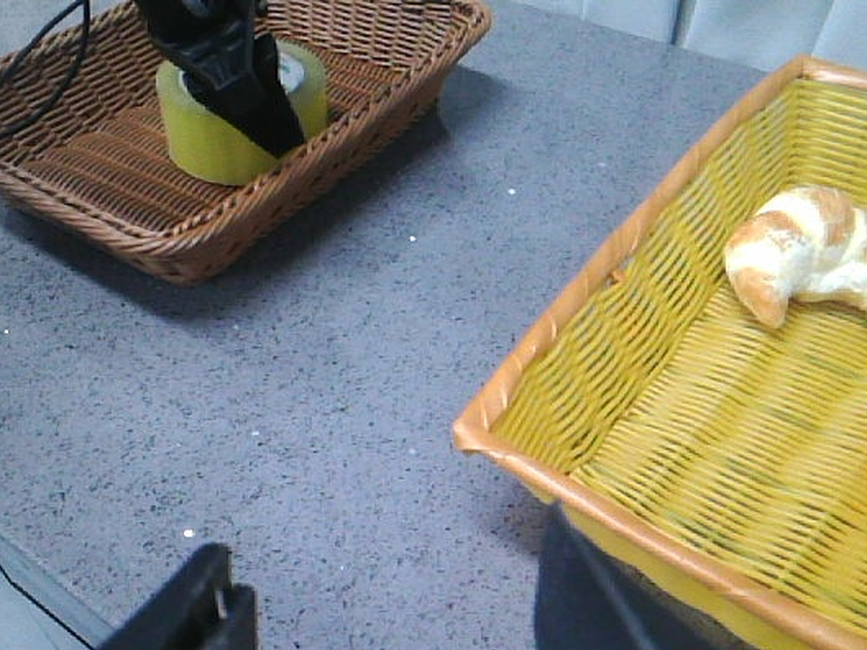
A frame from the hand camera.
Prompt: Which would be the incorrect pick if the instruction was 'take the one on the right in this view', the croissant or the tape?
Response: the tape

Prompt: If the tape rolls and bumps the croissant, does the croissant get pushed right or left as the camera sees it?
Response: right

